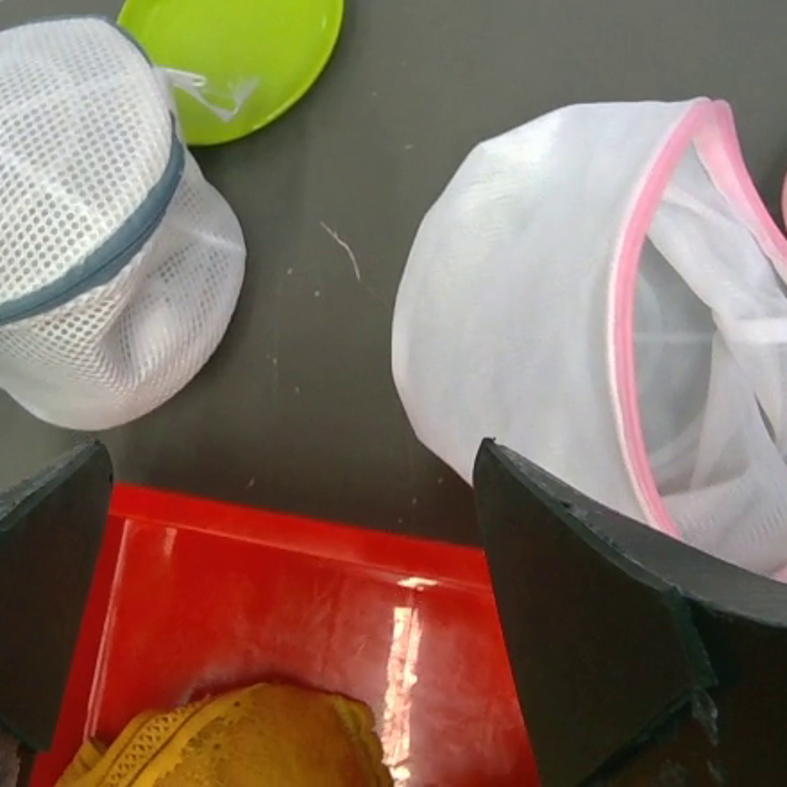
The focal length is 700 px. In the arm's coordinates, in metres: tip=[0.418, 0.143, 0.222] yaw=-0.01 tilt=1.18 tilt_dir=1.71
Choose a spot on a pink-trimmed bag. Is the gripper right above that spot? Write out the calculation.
Pink-trimmed bag: at (542, 304)
Spot straight below the gripper: (437, 518)
Error right in the picture ≈ 0.055 m
Error up in the picture ≈ 0.067 m
Picture right, in the arm's axes = (cos(yaw), sin(yaw)) = (cos(-0.01), sin(-0.01)) = (1.000, -0.010)
Picture up, in the arm's axes = (-sin(yaw), cos(yaw)) = (0.010, 1.000)
Move = error right × picture right + error up × picture up = 0.055 × (1.000, -0.010) + 0.067 × (0.010, 1.000) = (0.056, 0.066) m
New position = tip + move = (0.418, 0.143) + (0.056, 0.066) = (0.474, 0.209) m
Distance to move = √(0.056² + 0.066²) = 0.087 m
Lined up (within 0.02 m)? 0.087 ≥ 0.02, so no
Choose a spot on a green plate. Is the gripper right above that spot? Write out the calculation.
Green plate: at (238, 27)
Spot straight below the gripper: (437, 518)
Error right in the picture ≈ -0.103 m
Error up in the picture ≈ 0.292 m
Picture right, in the arm's axes = (cos(yaw), sin(yaw)) = (cos(-0.01), sin(-0.01)) = (1.000, -0.010)
Picture up, in the arm's axes = (-sin(yaw), cos(yaw)) = (0.010, 1.000)
Move = error right × picture right + error up × picture up = -0.103 × (1.000, -0.010) + 0.292 × (0.010, 1.000) = (-0.100, 0.293) m
New position = tip + move = (0.418, 0.143) + (-0.100, 0.293) = (0.318, 0.436) m
Distance to move = √((-0.100)² + 0.293²) = 0.310 m
Lined up (within 0.02 m)? 0.310 ≥ 0.02, so no
